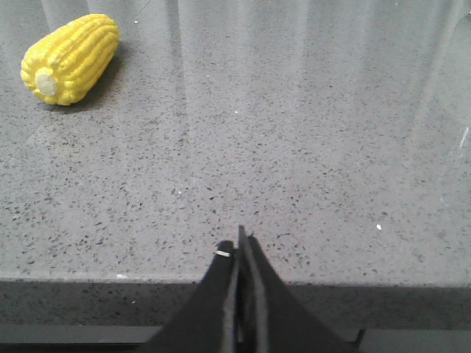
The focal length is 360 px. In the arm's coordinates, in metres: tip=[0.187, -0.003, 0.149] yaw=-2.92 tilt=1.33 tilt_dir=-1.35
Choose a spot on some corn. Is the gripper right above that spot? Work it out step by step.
Corn: at (70, 58)
Where the gripper would land: (245, 344)
Offset right in the image ≈ -0.127 m
Offset up in the image ≈ 0.200 m
Image right, in the arm's axes = (cos(yaw), sin(yaw)) = (cos(-2.92), sin(-2.92)) = (-0.976, -0.220)
Image up, in the arm's axes = (-sin(yaw), cos(yaw)) = (0.220, -0.976)
Move = offset right · image right + offset up · image up = -0.127 · (-0.976, -0.220) + 0.200 · (0.220, -0.976) = (0.168, -0.167) m
New position = tip + move = (0.187, -0.003) + (0.168, -0.167) = (0.355, -0.170) m
Length of the move = √(0.168² + (-0.167)²) = 0.237 m
Lined up (within 0.02 m)? 0.237 ≥ 0.02, so no
